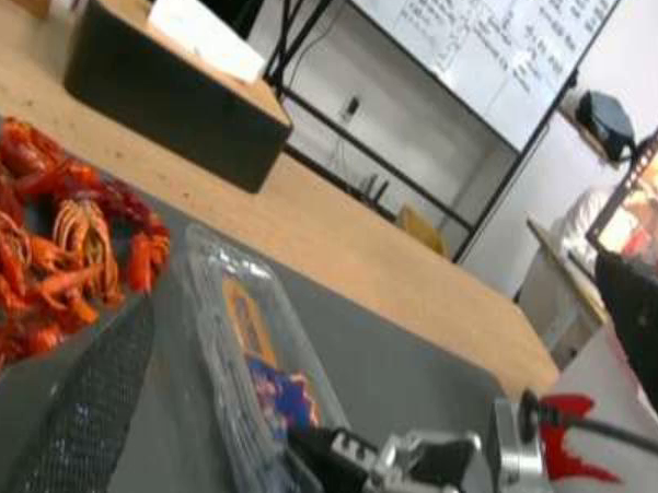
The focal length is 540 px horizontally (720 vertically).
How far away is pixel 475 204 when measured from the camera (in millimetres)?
3599

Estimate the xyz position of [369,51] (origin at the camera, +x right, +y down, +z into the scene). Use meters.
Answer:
(0.234, -0.846, 3.078)

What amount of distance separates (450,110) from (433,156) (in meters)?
0.26

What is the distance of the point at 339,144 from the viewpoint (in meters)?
3.29

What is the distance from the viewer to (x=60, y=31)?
59.0cm

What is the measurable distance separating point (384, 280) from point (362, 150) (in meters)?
2.66

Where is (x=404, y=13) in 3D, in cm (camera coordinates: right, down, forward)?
(38.0, -88.0, 267.2)

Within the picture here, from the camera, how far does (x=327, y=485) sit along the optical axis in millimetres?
308

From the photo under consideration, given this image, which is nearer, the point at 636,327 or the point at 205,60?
the point at 636,327

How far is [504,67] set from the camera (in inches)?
116.91

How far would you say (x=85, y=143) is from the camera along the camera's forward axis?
0.49 metres

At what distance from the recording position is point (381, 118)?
3.29 meters

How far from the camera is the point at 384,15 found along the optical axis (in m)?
2.65

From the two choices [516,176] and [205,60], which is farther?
[516,176]

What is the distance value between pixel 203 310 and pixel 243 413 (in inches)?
3.63

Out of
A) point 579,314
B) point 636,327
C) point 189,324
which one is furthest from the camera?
point 579,314

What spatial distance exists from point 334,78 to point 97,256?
2844 mm

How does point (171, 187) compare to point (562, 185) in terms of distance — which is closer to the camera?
point (171, 187)

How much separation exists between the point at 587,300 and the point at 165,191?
56.18 inches

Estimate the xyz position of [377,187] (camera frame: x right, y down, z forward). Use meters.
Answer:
(0.310, -0.287, 3.447)

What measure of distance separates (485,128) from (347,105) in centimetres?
83.0

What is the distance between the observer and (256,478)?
0.32m

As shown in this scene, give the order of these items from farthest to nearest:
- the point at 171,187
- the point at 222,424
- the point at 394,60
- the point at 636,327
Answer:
the point at 394,60 > the point at 171,187 > the point at 222,424 > the point at 636,327
